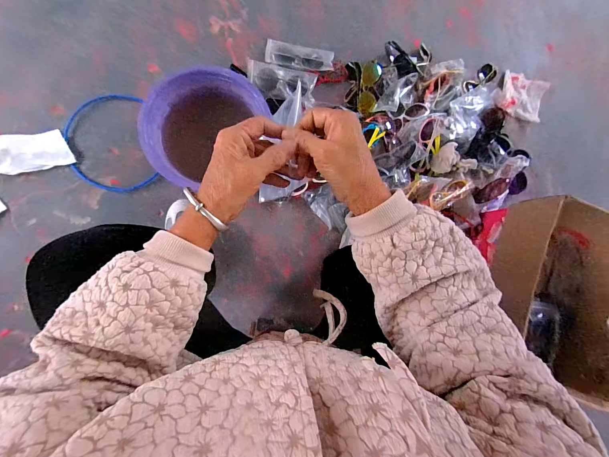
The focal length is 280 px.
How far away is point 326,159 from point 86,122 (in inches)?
30.05

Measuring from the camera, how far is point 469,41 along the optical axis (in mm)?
900

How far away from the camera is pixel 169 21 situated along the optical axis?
0.79m

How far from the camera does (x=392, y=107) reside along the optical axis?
0.76m

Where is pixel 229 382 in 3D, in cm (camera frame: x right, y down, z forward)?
(-5.6, 11.5, 21.0)

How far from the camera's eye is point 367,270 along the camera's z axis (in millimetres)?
283

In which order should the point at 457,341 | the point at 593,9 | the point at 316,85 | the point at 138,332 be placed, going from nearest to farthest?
the point at 138,332
the point at 457,341
the point at 316,85
the point at 593,9

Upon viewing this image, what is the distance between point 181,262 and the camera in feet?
0.86

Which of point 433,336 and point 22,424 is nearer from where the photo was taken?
point 22,424

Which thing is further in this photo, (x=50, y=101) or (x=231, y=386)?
(x=50, y=101)

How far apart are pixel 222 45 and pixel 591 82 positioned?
1113mm

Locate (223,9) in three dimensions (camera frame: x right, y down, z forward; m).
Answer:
(-0.230, -0.621, 0.798)

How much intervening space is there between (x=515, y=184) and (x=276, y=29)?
83.4 cm

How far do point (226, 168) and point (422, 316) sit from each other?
240 mm

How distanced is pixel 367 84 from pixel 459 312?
0.72m

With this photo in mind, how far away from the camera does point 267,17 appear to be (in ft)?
2.70

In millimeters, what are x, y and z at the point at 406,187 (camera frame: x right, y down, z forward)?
(270, -108, 747)

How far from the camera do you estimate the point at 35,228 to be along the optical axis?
70.9 centimetres

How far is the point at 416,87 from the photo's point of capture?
82.1 centimetres

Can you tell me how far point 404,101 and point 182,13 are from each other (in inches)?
26.57

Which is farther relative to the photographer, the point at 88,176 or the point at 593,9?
the point at 593,9

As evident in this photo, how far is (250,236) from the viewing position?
0.76 m

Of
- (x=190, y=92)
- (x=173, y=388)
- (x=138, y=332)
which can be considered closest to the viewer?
(x=173, y=388)
